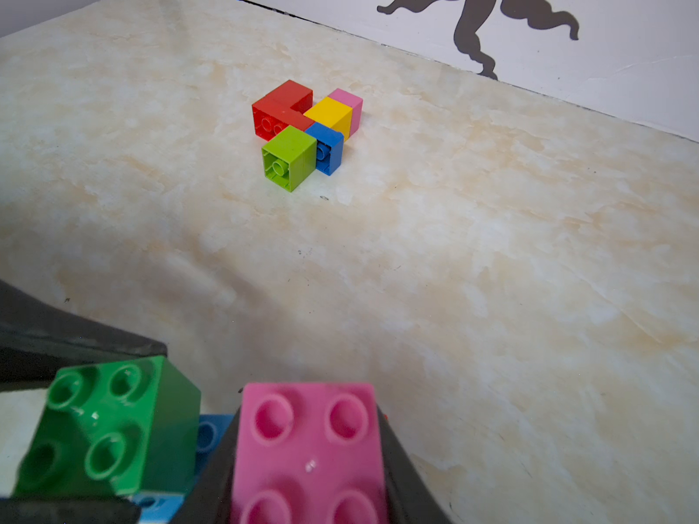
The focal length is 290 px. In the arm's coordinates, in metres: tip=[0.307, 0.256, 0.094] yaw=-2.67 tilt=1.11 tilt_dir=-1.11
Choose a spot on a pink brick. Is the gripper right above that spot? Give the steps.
Pink brick: at (309, 449)
Spot straight below the gripper: (311, 419)
Gap right in the image ≈ -0.001 m
Gap up in the image ≈ -0.010 m
Image right, in the arm's axes = (cos(yaw), sin(yaw)) = (cos(-2.67), sin(-2.67)) = (-0.891, -0.454)
Image up, in the arm's axes = (-sin(yaw), cos(yaw)) = (0.454, -0.891)
Move = gap right * image right + gap up * image up = -0.001 * (-0.891, -0.454) + (-0.010) * (0.454, -0.891) = (-0.004, 0.009) m
Target = tip + move = (0.307, 0.256) + (-0.004, 0.009) = (0.303, 0.265) m
Length of the move = sqrt((-0.004)^2 + 0.009^2) = 0.010 m
Lined up (within 0.02 m)? 0.010 < 0.02, so yes
